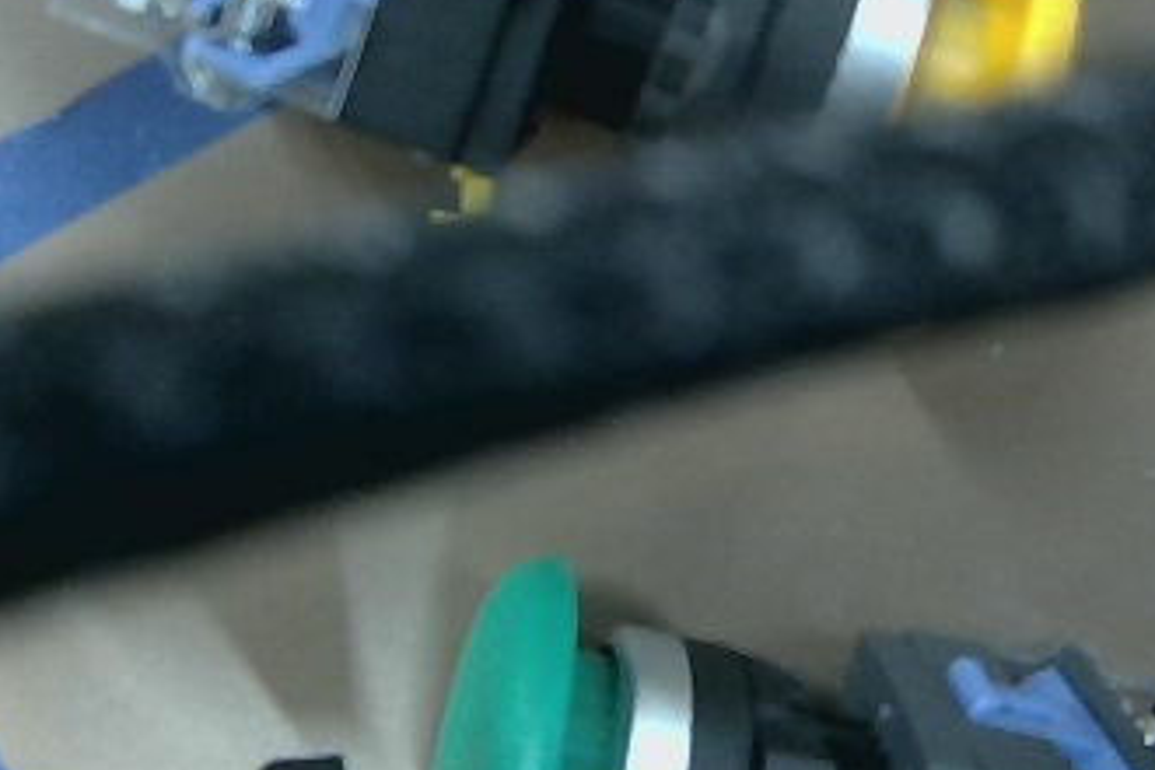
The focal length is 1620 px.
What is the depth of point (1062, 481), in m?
0.17
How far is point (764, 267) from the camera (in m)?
0.15
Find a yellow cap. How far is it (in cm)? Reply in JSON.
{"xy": [1002, 40], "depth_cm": 12.9}
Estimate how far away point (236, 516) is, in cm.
15.9
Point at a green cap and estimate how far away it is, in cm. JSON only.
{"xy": [530, 750], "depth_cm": 13.6}
